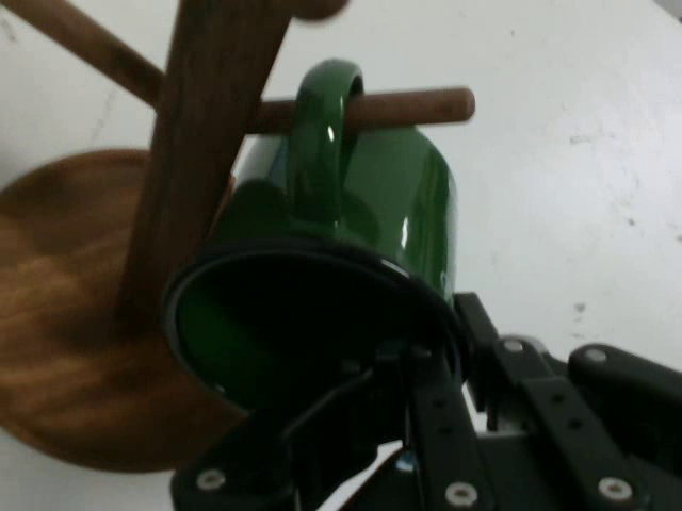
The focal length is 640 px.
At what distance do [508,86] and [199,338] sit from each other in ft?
1.27

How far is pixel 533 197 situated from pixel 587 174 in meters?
0.07

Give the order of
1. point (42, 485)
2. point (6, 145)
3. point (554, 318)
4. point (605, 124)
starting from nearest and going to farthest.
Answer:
point (42, 485)
point (6, 145)
point (554, 318)
point (605, 124)

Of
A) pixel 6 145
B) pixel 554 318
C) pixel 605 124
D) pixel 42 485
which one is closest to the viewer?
pixel 42 485

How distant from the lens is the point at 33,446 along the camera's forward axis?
236 millimetres

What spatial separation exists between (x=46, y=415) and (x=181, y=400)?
0.05 metres

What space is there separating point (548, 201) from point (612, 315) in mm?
90

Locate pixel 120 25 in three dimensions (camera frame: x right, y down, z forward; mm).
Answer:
(-127, -133, 375)

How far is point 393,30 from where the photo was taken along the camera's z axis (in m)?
0.48

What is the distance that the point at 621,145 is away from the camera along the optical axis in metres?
0.54

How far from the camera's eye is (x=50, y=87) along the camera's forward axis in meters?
0.32

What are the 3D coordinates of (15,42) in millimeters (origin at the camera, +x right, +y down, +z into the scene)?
(-166, -109, 331)

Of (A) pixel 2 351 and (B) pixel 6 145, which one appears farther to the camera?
(B) pixel 6 145

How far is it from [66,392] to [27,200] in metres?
0.08

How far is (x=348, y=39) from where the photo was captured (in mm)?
457

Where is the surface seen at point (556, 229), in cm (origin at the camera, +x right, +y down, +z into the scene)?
(14.9, -1.8, 45.0)

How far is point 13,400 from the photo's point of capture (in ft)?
0.78

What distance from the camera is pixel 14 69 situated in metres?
0.32

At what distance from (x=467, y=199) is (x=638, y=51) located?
0.33 meters

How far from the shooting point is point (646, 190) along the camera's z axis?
0.52m

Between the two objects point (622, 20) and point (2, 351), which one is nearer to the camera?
point (2, 351)

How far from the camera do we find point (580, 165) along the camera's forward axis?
0.50 meters
